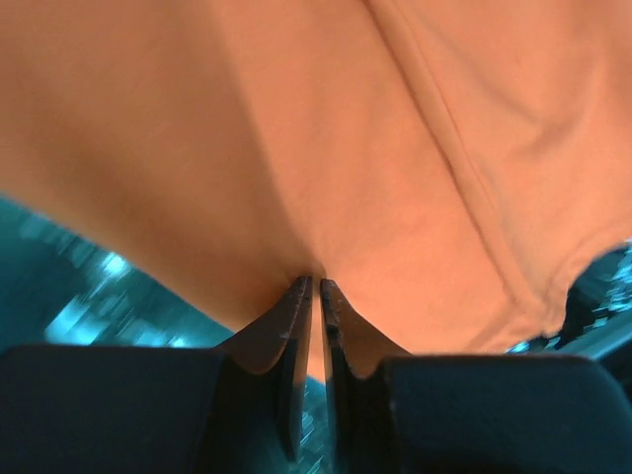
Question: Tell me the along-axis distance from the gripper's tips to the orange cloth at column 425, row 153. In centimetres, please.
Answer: About 4 cm.

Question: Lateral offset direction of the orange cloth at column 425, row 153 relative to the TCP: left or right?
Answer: Right.

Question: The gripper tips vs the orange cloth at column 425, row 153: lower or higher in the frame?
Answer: Lower.

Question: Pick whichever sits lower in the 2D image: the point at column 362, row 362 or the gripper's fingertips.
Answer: The point at column 362, row 362.

